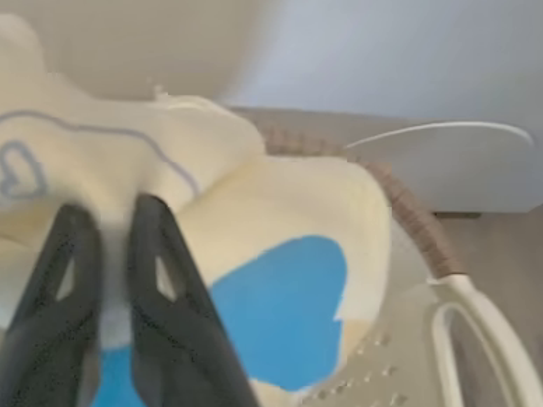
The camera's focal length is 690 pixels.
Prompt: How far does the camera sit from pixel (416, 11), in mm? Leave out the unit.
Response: 240

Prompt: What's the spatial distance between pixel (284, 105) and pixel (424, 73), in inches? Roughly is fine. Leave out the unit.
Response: 2

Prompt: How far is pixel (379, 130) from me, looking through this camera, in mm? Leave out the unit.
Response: 327

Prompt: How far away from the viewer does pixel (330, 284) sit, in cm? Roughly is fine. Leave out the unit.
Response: 13

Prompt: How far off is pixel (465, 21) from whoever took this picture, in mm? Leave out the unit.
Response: 249

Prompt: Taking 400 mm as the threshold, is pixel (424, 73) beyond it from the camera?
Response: no

